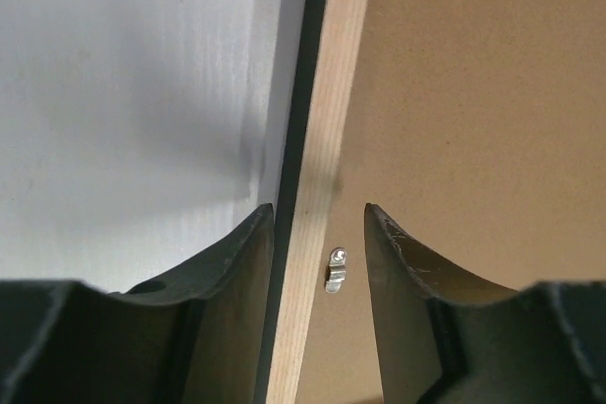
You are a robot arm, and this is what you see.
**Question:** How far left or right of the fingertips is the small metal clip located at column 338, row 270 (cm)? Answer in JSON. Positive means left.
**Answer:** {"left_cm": -0.9}

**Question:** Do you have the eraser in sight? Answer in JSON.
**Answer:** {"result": false}

